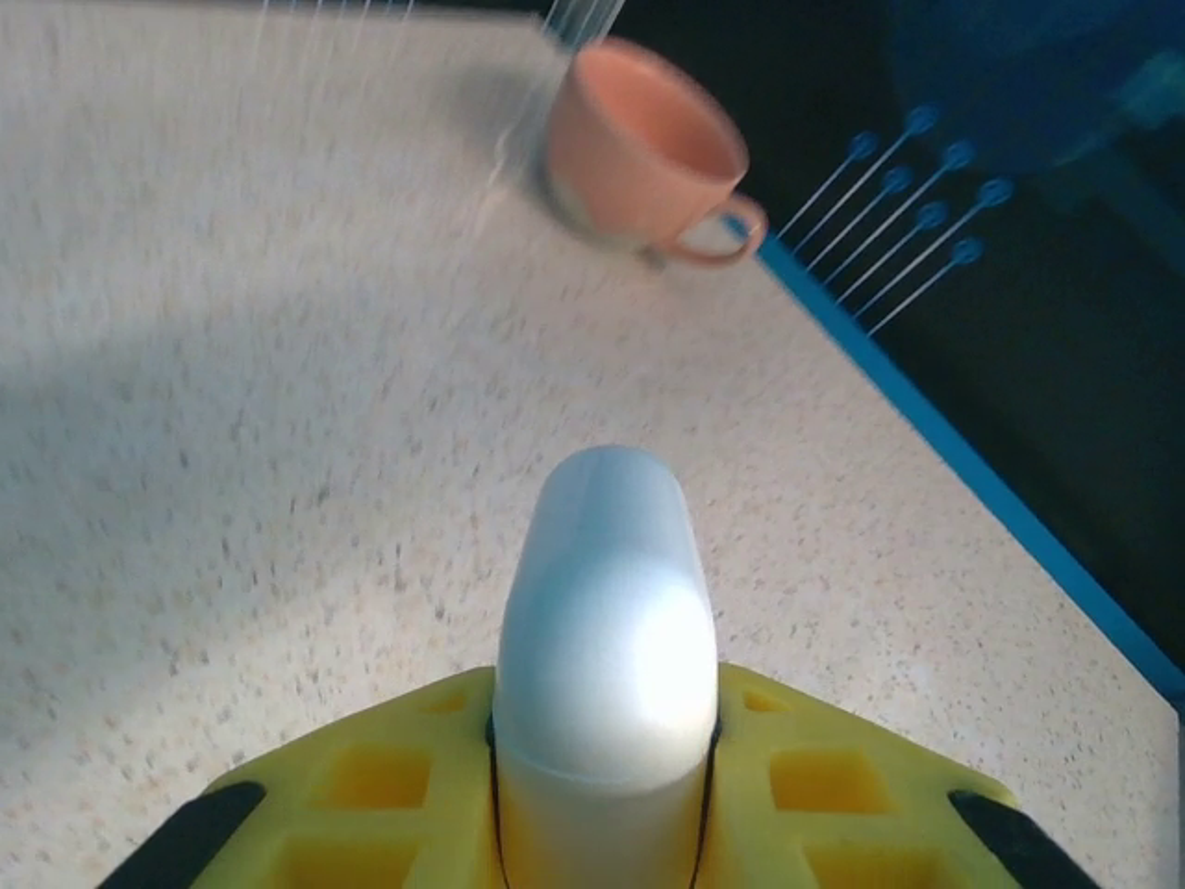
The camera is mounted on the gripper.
Prompt: How wide is the pink cup at 639,160 where the fingers would close on it?
Response: It measures about 119 millimetres.

Prompt: Say how far the pink cup at 639,160 is from the white case at 604,593.
Response: About 352 millimetres apart.

Prompt: what is distance of the pink cup at 639,160 to the camera
Response: The camera is 377 millimetres from the pink cup at 639,160.

